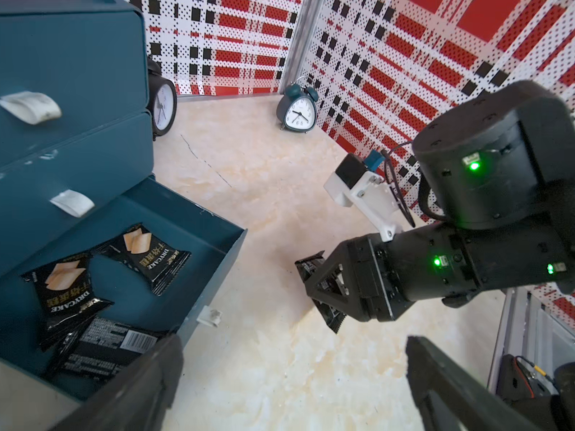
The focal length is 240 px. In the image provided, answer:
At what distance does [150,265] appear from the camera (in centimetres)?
26.9

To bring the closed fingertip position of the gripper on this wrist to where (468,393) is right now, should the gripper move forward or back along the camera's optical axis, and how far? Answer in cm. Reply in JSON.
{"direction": "back", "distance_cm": 3.1}

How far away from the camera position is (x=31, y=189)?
6.58 inches

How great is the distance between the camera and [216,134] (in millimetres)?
492

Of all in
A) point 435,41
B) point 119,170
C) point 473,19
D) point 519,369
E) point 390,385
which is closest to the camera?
point 119,170

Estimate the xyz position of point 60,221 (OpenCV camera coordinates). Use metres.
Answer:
(-0.184, 0.005, 0.199)

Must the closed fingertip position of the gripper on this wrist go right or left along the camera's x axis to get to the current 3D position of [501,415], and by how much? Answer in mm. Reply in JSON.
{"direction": "right", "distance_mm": 50}

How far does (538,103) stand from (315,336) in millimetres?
285

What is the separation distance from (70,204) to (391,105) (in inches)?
24.47

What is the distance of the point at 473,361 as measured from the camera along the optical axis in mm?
359

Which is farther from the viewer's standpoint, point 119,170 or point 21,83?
point 119,170

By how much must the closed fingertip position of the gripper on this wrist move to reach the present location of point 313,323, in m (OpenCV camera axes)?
(0.032, 0.081, 0.219)

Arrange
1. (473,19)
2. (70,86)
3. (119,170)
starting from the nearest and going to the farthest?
1. (70,86)
2. (119,170)
3. (473,19)

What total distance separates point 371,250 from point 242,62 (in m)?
0.607

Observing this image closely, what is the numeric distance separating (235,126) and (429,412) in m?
0.536

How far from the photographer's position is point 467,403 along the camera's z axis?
2.51 inches

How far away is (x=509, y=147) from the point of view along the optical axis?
0.396ft

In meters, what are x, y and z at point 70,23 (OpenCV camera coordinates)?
(-0.128, -0.106, 0.143)

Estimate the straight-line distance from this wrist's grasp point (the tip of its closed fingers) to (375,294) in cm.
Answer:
12.2

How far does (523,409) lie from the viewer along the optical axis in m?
0.288

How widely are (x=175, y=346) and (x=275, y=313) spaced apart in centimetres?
21.8

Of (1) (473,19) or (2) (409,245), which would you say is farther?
(1) (473,19)

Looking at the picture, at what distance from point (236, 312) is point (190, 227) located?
118mm

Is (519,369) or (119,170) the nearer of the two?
(119,170)

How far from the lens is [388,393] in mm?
291

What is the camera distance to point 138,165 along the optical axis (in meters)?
0.251

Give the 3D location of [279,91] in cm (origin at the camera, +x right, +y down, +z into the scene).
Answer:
(-2.6, -36.3, 75.0)
